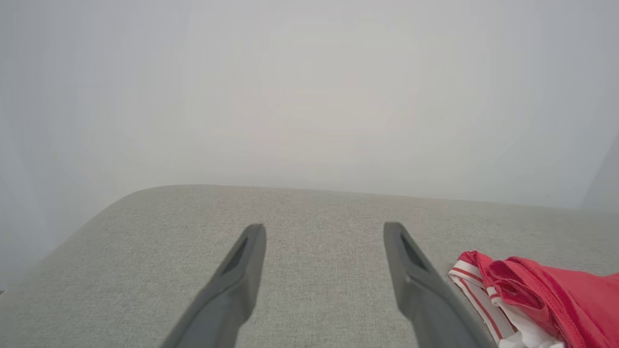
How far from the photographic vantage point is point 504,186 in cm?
68.4

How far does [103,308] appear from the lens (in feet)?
0.875

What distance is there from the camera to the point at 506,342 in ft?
0.746

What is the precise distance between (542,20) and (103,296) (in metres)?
0.791

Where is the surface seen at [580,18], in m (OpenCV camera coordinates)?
(0.516, -0.299, 0.522)

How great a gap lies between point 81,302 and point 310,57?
0.500 meters

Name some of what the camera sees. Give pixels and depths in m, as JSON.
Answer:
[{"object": "garment", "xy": [609, 324], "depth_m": 0.197}]

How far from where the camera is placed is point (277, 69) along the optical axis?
586 millimetres

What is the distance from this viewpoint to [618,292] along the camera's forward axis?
0.240m

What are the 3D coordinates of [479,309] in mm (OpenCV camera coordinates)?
(156, 125, 259)

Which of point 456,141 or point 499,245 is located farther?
point 456,141

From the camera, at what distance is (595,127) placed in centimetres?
61.7

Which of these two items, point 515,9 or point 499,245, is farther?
point 515,9

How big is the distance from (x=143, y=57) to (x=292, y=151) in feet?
1.096

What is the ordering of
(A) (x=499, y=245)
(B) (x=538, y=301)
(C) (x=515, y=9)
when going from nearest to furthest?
(B) (x=538, y=301) < (A) (x=499, y=245) < (C) (x=515, y=9)

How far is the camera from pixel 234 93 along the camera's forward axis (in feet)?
1.995

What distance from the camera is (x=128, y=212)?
16.91 inches

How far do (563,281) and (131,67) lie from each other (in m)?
0.727
